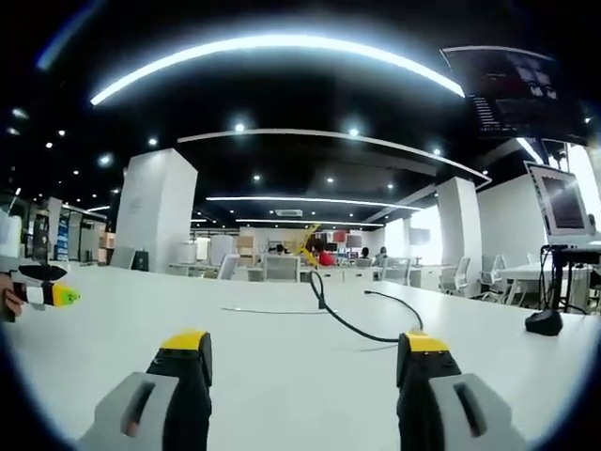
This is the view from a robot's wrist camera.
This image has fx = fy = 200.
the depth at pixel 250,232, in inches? 234.4 inches
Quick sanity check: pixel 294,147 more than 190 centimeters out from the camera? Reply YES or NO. YES
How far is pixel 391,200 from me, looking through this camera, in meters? 5.728 meters
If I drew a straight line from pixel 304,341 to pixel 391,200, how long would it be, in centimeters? 624.1 centimeters
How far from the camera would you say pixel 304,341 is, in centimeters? 29.9 centimeters
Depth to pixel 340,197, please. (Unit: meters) 5.637 meters
